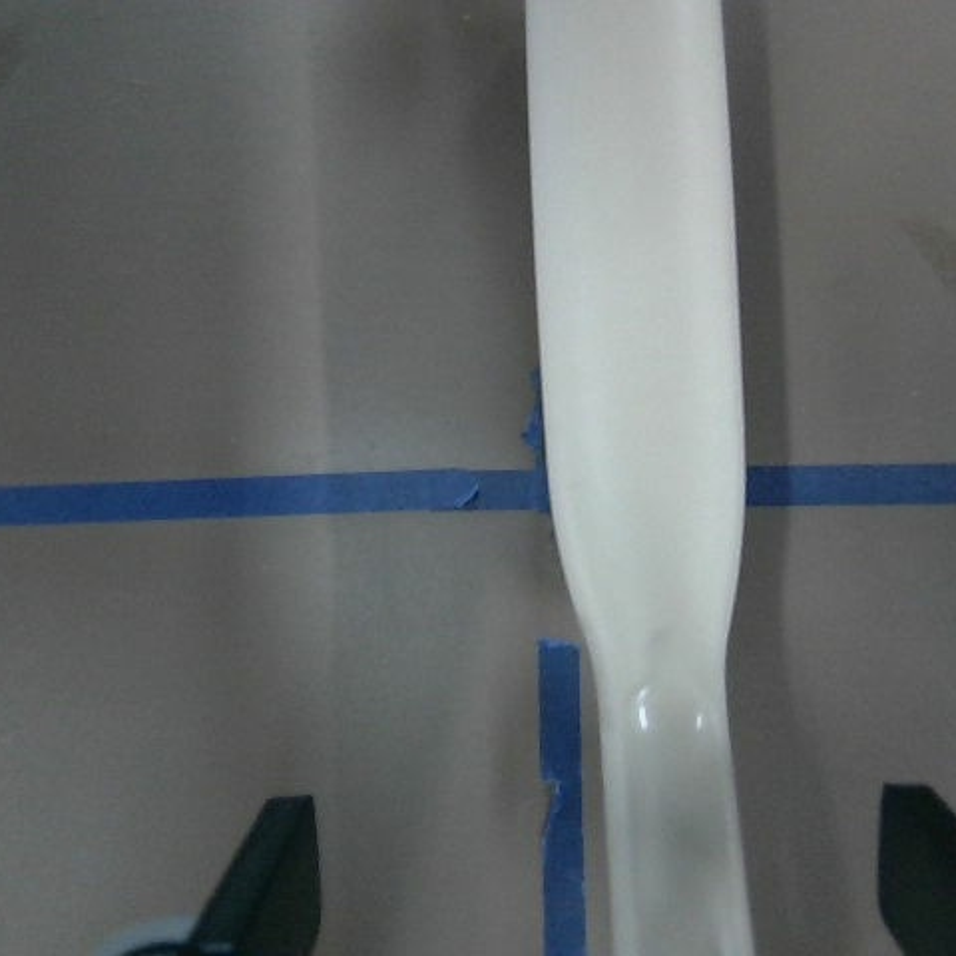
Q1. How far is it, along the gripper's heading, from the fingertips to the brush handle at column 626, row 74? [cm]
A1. ~4.3cm.

